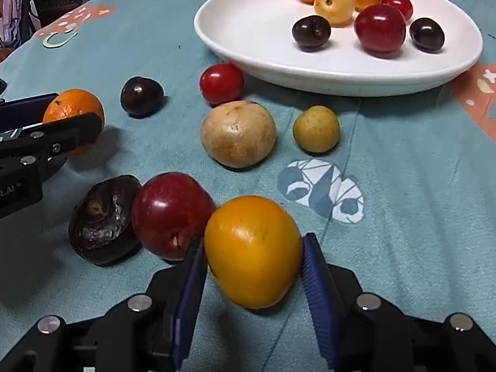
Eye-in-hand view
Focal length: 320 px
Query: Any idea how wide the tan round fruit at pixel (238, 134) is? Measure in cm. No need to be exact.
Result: about 4 cm
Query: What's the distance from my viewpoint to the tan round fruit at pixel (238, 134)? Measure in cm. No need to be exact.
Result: about 16 cm
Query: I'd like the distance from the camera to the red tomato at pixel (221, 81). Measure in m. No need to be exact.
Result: about 0.21 m
